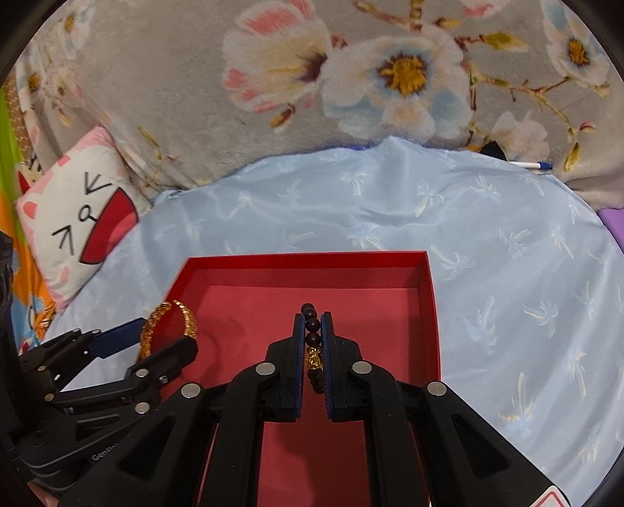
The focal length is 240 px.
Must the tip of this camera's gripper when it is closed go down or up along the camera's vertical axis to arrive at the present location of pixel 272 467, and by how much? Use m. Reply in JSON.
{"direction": "down", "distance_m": 0.119}

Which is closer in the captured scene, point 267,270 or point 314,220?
point 267,270

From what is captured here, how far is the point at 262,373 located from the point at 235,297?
0.193 metres

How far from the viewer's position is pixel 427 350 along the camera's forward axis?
0.490 ft

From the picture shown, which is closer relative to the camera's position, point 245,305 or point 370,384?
point 370,384

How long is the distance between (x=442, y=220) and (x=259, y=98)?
311 millimetres

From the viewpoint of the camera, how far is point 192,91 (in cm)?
28.4

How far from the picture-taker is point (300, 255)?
0.210 m

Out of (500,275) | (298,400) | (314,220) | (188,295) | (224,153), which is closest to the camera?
(298,400)

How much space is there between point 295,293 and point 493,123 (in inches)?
15.17

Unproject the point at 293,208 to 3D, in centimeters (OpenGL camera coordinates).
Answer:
(-2.6, 7.0, -30.9)

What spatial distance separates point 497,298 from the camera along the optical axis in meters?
0.177

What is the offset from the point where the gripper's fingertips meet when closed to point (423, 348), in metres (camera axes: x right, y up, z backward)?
(0.083, -0.029, -0.035)

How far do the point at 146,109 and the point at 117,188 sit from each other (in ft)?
0.639

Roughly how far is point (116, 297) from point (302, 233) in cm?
33.7

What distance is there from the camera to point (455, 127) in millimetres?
283

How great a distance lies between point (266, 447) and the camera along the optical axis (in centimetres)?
14.5

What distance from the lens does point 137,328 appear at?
0.488 feet

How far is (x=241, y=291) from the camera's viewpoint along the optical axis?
0.255m

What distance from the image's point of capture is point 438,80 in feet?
0.736

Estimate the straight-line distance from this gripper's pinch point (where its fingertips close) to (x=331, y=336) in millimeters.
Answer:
32

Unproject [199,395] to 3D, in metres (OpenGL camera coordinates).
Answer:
(-0.035, -0.040, -0.059)

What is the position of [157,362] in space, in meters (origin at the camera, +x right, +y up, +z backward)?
(-0.087, -0.056, -0.105)

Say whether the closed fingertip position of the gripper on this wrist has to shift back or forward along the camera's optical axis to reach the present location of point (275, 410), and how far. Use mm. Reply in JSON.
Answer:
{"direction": "back", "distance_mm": 67}

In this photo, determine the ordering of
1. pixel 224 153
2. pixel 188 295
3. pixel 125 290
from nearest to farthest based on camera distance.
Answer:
pixel 188 295 → pixel 125 290 → pixel 224 153

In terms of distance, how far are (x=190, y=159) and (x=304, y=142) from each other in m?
0.239

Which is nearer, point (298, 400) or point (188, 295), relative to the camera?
point (298, 400)
